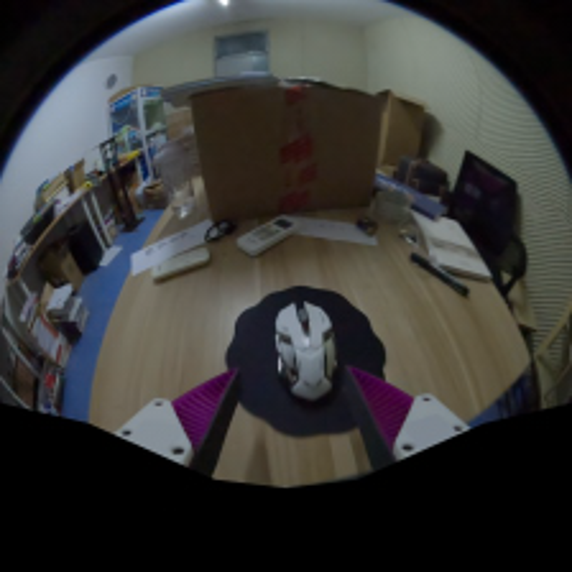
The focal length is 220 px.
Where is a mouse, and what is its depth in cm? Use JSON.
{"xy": [305, 333], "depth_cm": 24.2}
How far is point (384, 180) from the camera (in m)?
0.659
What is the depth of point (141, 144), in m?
2.086
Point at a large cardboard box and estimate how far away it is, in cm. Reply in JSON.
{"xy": [264, 149], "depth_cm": 38.6}
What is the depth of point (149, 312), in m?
0.318
